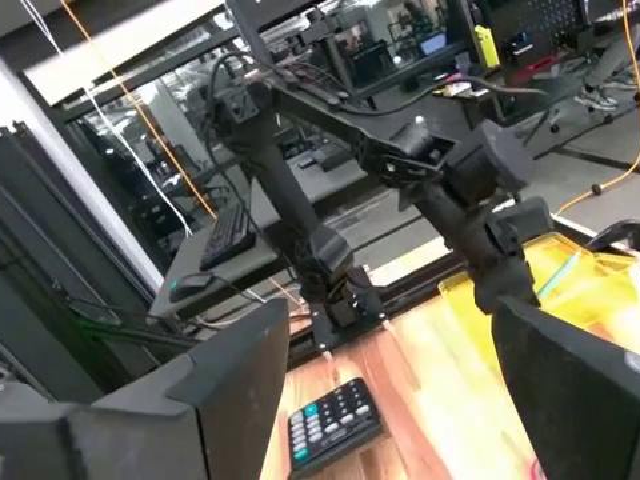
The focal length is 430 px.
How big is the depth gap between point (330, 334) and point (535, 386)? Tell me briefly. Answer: That's about 623 millimeters.
